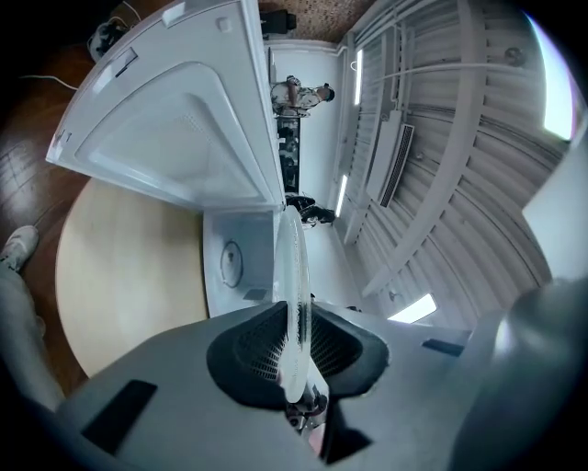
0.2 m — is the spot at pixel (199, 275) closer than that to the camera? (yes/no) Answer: no
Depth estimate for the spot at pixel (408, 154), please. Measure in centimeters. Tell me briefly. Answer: The range from the camera to the spot at pixel (408, 154) is 174.7 cm.
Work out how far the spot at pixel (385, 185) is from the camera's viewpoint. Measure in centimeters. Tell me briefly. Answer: From the lens, the spot at pixel (385, 185) is about 209.4 cm away.
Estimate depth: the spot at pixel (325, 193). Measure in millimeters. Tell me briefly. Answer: The estimated depth of the spot at pixel (325, 193) from the camera is 4549 mm.
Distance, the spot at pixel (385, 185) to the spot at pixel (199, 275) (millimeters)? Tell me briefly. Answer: distance from the spot at pixel (385, 185) to the spot at pixel (199, 275) is roughly 2725 mm
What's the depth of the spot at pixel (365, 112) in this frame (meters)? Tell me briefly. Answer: The estimated depth of the spot at pixel (365, 112) from the camera is 2.452 m.
